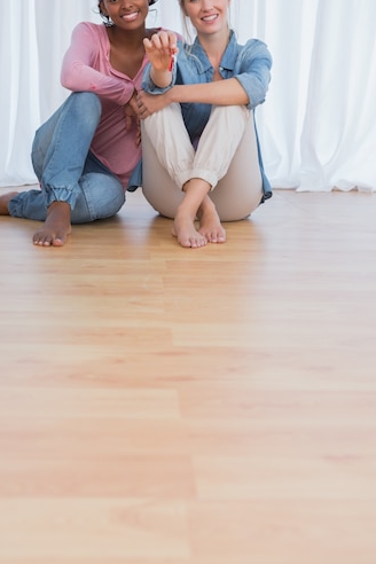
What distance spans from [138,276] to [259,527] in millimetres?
963

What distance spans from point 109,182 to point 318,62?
158cm

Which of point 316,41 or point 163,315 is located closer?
point 163,315

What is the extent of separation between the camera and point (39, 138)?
2.14m

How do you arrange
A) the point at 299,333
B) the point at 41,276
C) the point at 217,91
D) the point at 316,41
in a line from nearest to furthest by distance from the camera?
the point at 299,333, the point at 41,276, the point at 217,91, the point at 316,41

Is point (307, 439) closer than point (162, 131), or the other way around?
point (307, 439)

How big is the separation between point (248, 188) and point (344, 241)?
14.1 inches

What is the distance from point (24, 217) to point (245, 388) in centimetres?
149

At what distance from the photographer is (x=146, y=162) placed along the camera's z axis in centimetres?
218

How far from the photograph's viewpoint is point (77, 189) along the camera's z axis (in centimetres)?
201

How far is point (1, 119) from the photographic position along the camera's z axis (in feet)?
10.9

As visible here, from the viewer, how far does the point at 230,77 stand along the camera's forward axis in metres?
2.15

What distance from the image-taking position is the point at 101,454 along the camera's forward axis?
2.56 ft

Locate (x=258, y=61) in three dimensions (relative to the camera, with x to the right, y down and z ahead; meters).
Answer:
(0.20, -0.61, 2.09)

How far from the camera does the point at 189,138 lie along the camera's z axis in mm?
2189

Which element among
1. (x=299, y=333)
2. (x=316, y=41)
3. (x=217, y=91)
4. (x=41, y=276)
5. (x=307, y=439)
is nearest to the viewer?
(x=307, y=439)

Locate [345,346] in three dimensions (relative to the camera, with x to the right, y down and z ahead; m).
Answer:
(0.24, 0.10, 1.15)

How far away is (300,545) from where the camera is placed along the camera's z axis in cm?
63

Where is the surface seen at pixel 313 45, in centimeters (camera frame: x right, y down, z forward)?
(56, -105, 336)

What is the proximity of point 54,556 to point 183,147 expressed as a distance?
5.10 ft

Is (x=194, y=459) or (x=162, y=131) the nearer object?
(x=194, y=459)

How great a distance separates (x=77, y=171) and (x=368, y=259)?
2.60 feet

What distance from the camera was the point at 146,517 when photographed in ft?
2.18
